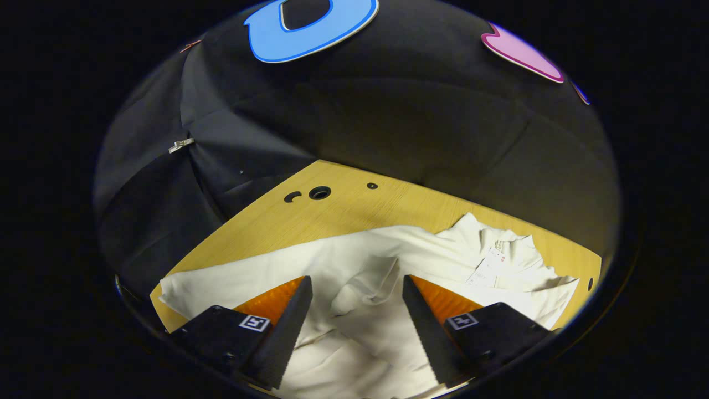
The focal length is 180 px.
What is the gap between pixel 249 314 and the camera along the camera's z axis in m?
0.073

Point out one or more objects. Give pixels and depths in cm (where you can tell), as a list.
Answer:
- table (266, 227): 35.2 cm
- metal clip (181, 145)
- white garment (388, 260): 23.0 cm
- paper tag (487, 269): 20.2 cm

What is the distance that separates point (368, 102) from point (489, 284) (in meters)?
0.376

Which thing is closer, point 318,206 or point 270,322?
point 270,322

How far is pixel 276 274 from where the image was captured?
25.5 centimetres

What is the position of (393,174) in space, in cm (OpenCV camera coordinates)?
(9.2, -8.2, 41.9)

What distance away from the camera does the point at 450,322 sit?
0.202ft

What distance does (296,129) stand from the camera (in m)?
0.424

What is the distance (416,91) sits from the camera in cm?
19.3

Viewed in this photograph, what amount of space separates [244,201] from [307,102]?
1.893ft

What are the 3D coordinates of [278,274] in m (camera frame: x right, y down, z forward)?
(-0.128, 0.134, 0.256)

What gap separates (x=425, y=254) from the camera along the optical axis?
24.6cm

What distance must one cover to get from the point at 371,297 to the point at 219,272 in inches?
11.58

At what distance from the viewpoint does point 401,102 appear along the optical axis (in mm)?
224

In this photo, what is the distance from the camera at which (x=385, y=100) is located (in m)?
0.233

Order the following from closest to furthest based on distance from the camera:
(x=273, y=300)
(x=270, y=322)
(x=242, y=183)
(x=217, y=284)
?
(x=270, y=322)
(x=273, y=300)
(x=217, y=284)
(x=242, y=183)

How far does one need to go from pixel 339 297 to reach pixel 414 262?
11.8 centimetres

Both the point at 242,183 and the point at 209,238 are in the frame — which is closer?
the point at 209,238
